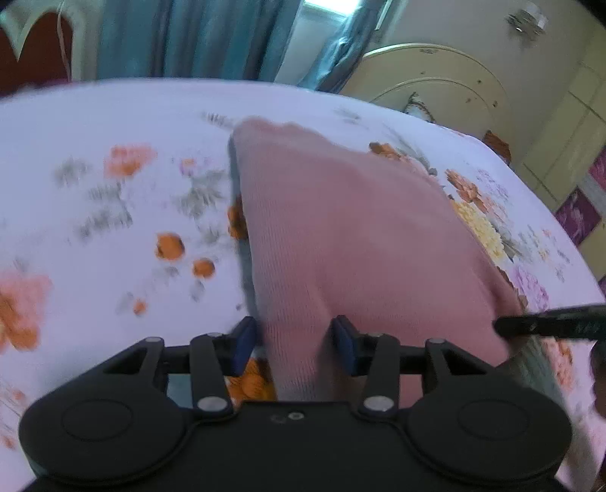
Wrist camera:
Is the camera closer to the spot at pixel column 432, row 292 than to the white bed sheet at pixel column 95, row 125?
yes

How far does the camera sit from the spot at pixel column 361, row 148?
380 millimetres

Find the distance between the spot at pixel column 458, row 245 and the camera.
256 millimetres

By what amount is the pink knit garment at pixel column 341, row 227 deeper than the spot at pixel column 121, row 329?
74 millimetres

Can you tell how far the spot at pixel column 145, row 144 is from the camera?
249 millimetres

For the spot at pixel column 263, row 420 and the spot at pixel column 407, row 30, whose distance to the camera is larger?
the spot at pixel column 407, row 30

